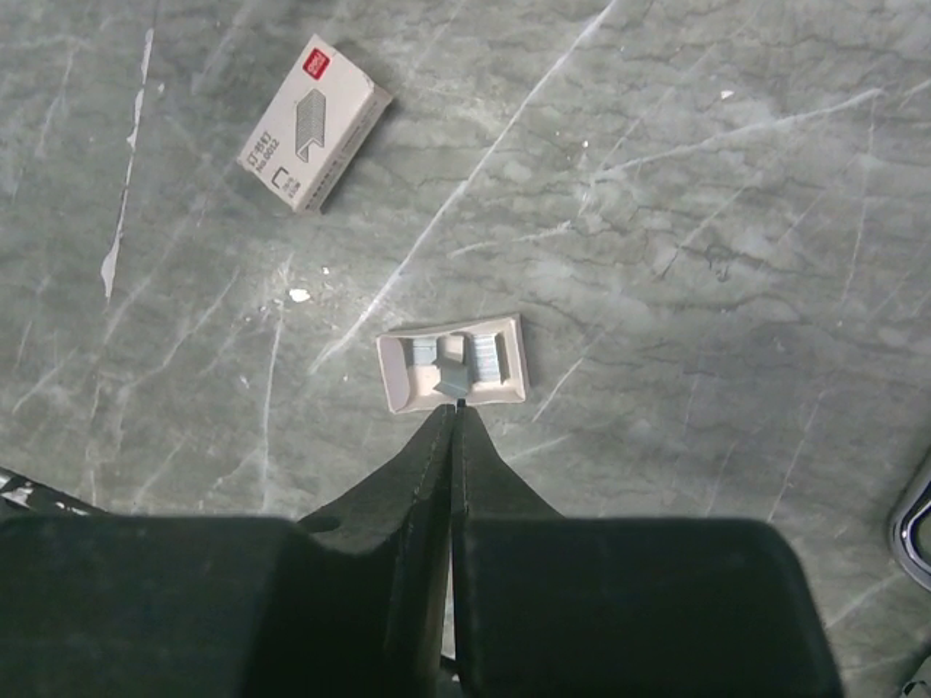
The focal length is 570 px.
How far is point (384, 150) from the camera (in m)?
0.213
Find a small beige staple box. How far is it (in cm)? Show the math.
Location: (328, 105)
Opposite edges: (271, 190), (353, 65)
Apparent size = √((353 − 271)² + (190 − 65)²) = 149 px
Actual size ≈ 5.2 cm
Distance from the camera = focal length × actual size / apparent size = 570 × 5.2 / 149 = 19.9 cm
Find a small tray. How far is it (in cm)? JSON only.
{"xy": [486, 345], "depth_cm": 22.1}
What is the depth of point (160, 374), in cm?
24.9
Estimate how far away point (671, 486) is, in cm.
22.0
